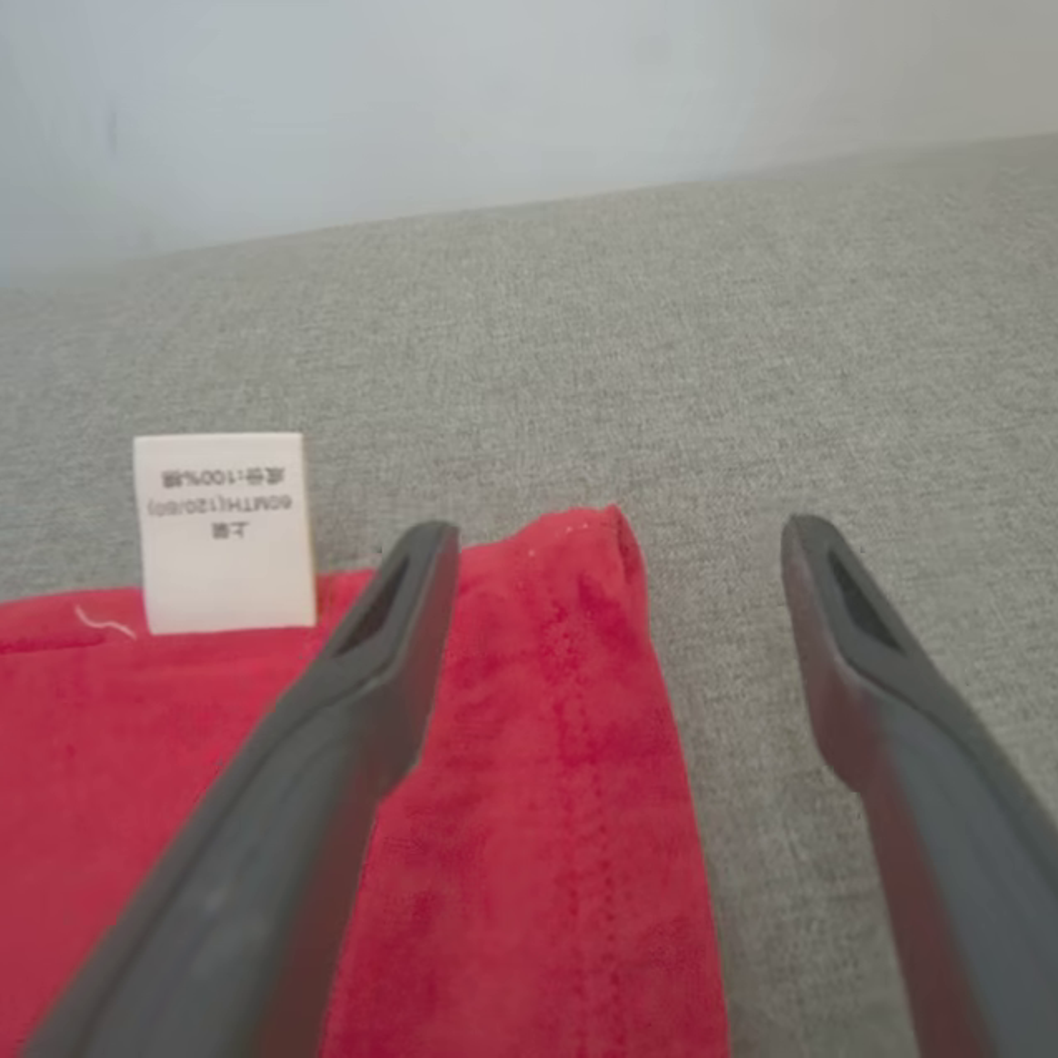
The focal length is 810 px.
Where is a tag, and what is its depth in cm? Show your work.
Location: (223, 482)
Endpoints: (219, 433), (231, 627)
Span in pixels = sqrt((231 - 219)**2 + (627 - 433)**2) = 194 px
True span ~ 3.3 cm
Depth = focal length * true span / span in pixels = 810 * 3.3 / 194 = 13.8 cm
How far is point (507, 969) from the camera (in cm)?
10.1
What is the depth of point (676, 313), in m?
0.21
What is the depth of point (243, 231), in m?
0.41
